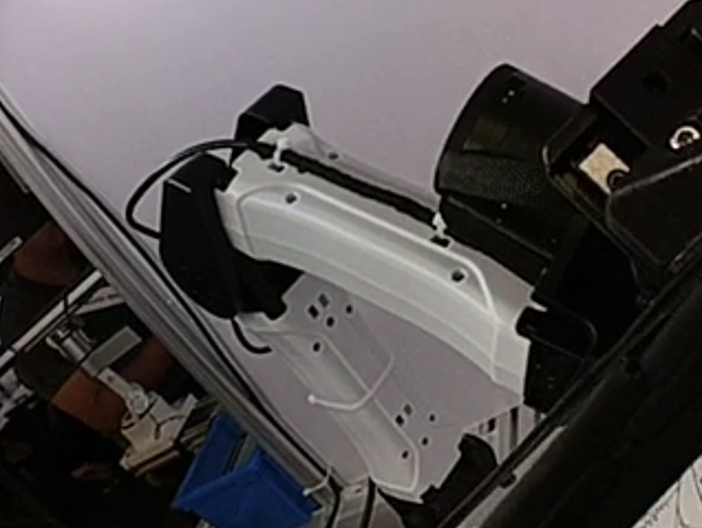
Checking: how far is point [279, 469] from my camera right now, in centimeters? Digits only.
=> 87.4
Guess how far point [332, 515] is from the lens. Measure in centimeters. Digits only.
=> 86.4
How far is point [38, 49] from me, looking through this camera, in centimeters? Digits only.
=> 70.8
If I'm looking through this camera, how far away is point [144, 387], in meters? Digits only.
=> 1.413
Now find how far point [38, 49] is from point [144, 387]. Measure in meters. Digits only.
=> 0.842
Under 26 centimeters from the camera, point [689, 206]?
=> Yes
